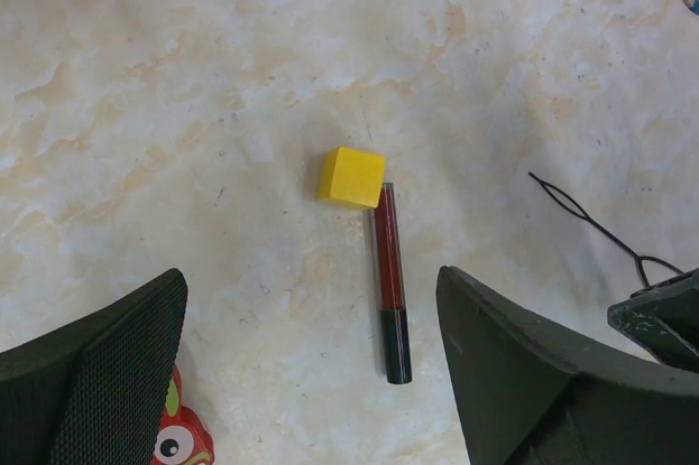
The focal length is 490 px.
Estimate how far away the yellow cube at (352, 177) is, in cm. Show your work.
Physical size ≈ 2.6 cm
Edges: (346, 205), (358, 151)
Apparent size = √((358 − 346)² + (205 − 151)²) = 55 px
Distance from the camera = focal length × physical size / apparent size = 490 × 2.6 / 55 = 23.2 cm
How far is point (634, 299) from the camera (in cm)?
25.2
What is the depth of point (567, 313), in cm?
28.7
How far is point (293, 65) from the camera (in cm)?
25.1
